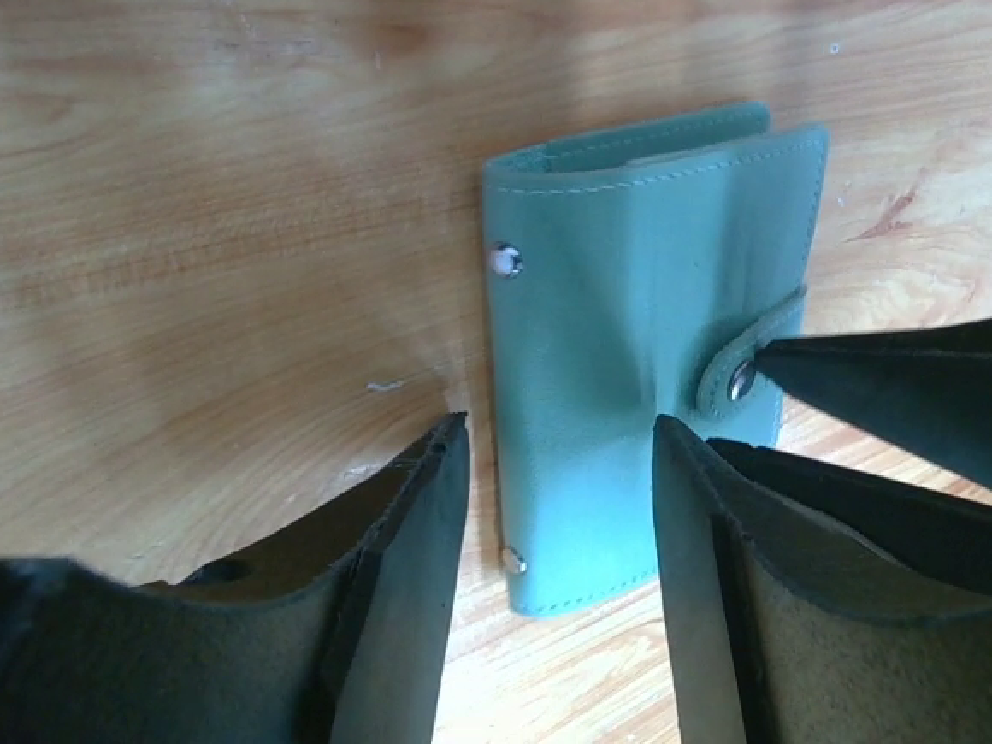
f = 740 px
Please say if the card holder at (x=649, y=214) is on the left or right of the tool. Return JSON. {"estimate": "right"}
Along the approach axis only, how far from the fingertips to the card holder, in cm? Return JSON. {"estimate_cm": 2}
